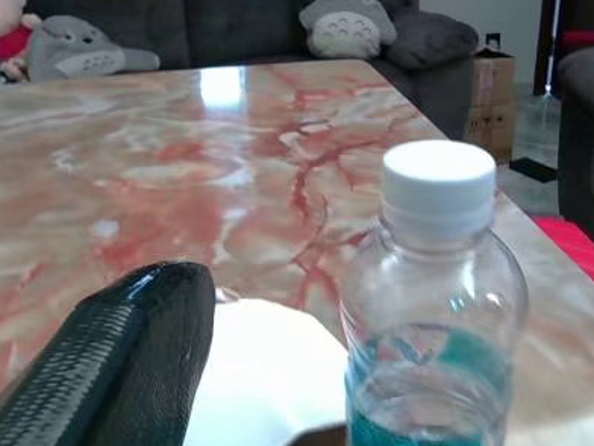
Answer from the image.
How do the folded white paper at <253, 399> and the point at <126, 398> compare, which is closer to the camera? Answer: the point at <126, 398>
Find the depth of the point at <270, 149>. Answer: 53.8 cm
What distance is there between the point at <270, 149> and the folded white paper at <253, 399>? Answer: 33.9 cm
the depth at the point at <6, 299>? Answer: 34.9 cm
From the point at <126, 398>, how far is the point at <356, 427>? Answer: 11.8 cm
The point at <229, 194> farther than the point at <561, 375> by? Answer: 19.3 cm
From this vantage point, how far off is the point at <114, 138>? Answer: 59.2 cm
